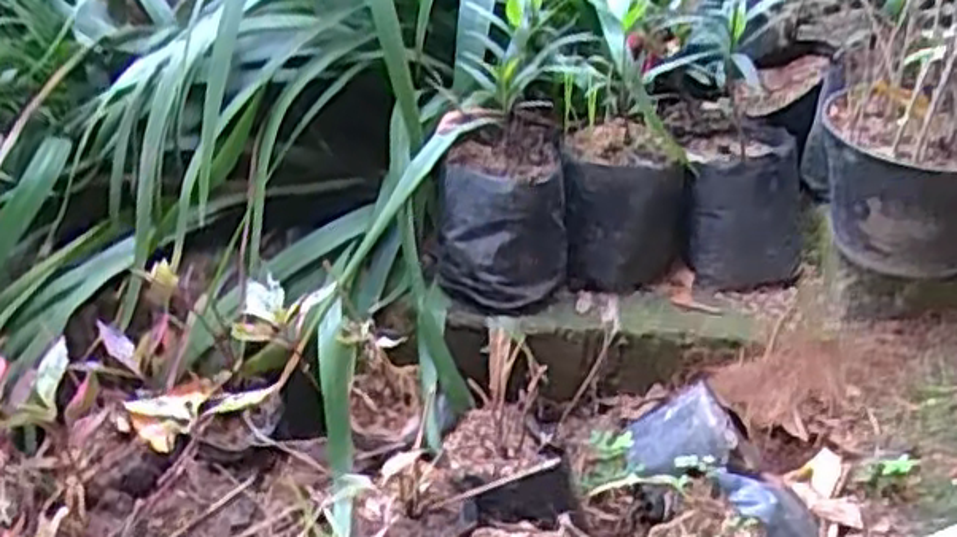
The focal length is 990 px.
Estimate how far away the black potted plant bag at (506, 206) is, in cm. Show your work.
Endpoints: (514, 115), (514, 317)
Physical size ≈ 20.1 cm
Size in the image = 317 - 115 = 202 px
Distance = focal length · physical size / size in the image = 990 · 20.1 / 202 = 98.5 cm
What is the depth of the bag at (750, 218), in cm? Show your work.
Endpoints: (745, 126), (744, 290)
Physical size ≈ 16.6 cm
Size in the image = √((745 - 744)² + (290 - 126)²) = 164 px
Distance = focal length · physical size / size in the image = 990 · 16.6 / 164 = 100.2 cm
